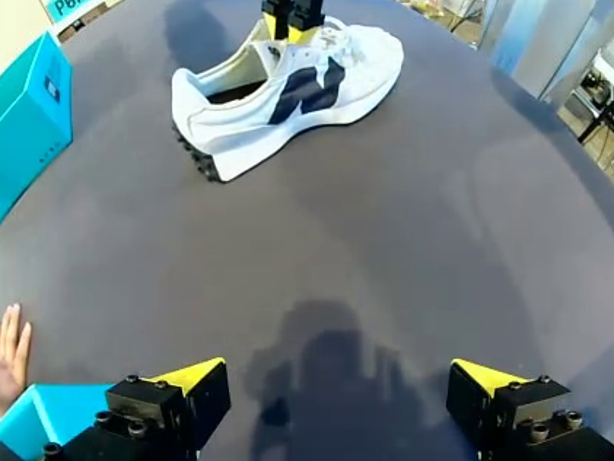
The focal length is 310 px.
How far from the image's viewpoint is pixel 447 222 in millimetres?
288

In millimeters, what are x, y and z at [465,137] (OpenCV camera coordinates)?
(190, -116, 328)

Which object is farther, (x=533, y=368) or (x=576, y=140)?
(x=576, y=140)

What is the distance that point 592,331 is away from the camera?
221mm

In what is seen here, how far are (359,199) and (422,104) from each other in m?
0.17

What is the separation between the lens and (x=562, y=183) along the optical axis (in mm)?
295

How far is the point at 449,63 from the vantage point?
385mm

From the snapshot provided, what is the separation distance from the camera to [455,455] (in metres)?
0.20

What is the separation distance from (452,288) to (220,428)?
0.25 meters

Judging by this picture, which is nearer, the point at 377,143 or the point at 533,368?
the point at 533,368

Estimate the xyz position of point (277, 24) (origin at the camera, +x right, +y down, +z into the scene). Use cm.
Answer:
(-3.3, -19.9, 24.9)

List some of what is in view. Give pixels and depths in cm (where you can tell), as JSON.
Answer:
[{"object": "white shoe", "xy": [286, 88], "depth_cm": 27.2}, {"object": "blue lid", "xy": [15, 139]}, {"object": "dark desk", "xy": [460, 213], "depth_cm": 29.0}]

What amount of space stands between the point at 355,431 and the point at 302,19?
358mm

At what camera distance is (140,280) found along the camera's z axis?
0.29 m

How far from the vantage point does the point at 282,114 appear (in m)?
0.29

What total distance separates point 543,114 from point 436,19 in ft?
6.46

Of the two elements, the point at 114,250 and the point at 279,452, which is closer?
the point at 279,452

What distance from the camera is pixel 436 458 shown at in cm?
20.1
